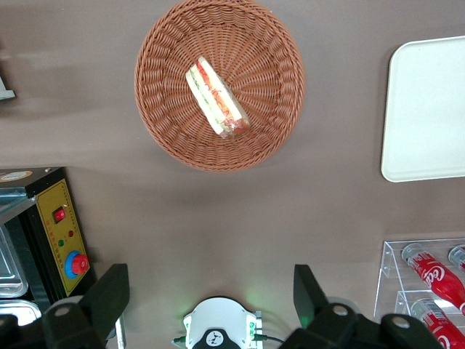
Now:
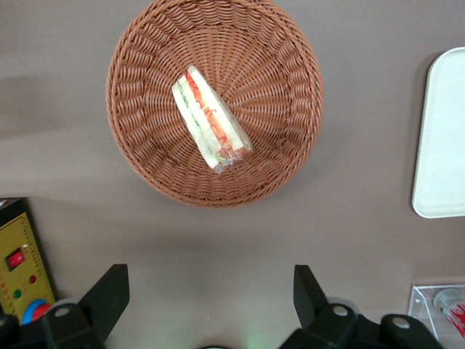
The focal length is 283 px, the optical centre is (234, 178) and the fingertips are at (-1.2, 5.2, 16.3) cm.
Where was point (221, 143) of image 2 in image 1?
[225, 115]
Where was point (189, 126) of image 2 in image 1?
[200, 104]
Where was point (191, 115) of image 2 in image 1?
[201, 95]
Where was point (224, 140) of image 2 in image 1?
[227, 113]
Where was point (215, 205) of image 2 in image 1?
[220, 169]
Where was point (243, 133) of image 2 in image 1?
[242, 110]
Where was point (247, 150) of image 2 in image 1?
[245, 122]
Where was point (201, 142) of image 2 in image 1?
[210, 115]
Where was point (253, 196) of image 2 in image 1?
[250, 161]
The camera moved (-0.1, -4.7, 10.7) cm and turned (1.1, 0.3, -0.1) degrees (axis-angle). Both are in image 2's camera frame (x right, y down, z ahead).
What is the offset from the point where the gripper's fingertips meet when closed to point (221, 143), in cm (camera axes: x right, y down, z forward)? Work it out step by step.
In image 1: (225, 115)
Lens distortion: small
Corrected for the turn = (225, 115) rotated by (-1.1, -0.3, 0.1) degrees = (224, 121)
Shift in y = 121 - 143 = -22 px
Pixels from centre = 121 - 178 = -57 px
Depth = (focal length * move down - pixels from centre * move ahead) / shift = (283 * (-4.7) - (-57) * 10.7) / (-22) = (-1330.1 - (-609.9)) / (-22) = -720.2 / (-22) = 32.7 cm
Right of the camera = (x - centre x) * depth / focal length = (221 - 234) * 32.7 / 283 = -1.5 cm
Down from the camera = (y - centre y) * depth / focal length = (143 - 178) * 32.7 / 283 = -4.0 cm
From the fingertips = (right, down, depth) - fingertips = (-1.5, -4.0, 32.7) - (-1.2, 5.2, 16.3) = (-0.3, -9.2, 16.4) cm
Would closing now pinch that exact spot? no
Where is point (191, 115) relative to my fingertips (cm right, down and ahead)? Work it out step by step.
In image 1: (201, 95)
Lens distortion: small
Corrected for the turn = (201, 95) rotated by (-1.1, -0.3, 0.1) degrees = (200, 101)
Shift in y = 101 - 115 = -14 px
Pixels from centre = 101 - 178 = -77 px
Depth = (focal length * move down - pixels from centre * move ahead) / shift = (283 * (-4.7) - (-77) * 10.7) / (-14) = (-1330.1 - (-823.9)) / (-14) = -506.2 / (-14) = 36.2 cm
Right of the camera = (x - centre x) * depth / focal length = (191 - 234) * 36.2 / 283 = -5.5 cm
Down from the camera = (y - centre y) * depth / focal length = (115 - 178) * 36.2 / 283 = -8.1 cm
From the fingertips = (right, down, depth) - fingertips = (-5.5, -8.1, 36.2) - (-1.2, 5.2, 16.3) = (-4.3, -13.3, 19.9) cm
Would closing now pinch that exact spot? no
